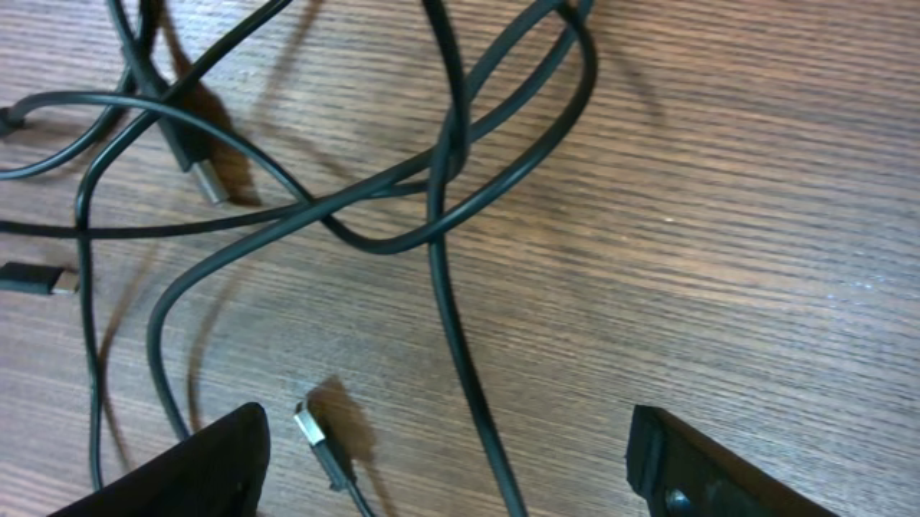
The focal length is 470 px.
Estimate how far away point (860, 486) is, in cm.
13.8
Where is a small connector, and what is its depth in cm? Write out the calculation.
Location: (327, 447)
Edge pixels: (303, 402), (349, 490)
Span in the image = √((349 − 303)² + (490 − 402)²) = 99 px
Actual span ≈ 3.3 cm
Distance from the camera = focal length × actual span / span in the image = 470 × 3.3 / 99 = 15.7 cm
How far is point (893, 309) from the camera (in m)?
0.126
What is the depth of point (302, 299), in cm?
15.4
